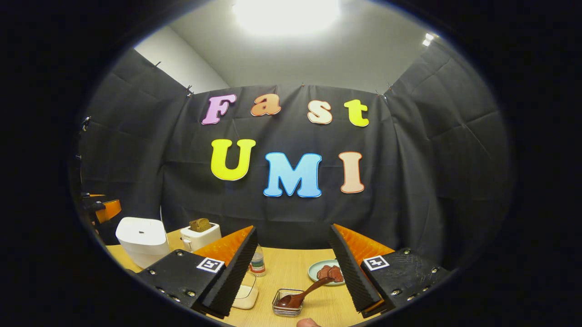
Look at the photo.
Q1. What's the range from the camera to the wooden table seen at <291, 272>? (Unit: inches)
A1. 18 in

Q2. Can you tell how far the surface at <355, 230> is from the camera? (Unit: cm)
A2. 79 cm

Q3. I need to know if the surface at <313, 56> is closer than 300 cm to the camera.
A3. yep

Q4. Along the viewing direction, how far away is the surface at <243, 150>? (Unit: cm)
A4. 96 cm

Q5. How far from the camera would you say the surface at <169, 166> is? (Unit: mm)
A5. 912 mm

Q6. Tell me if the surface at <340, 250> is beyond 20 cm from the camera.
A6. nope

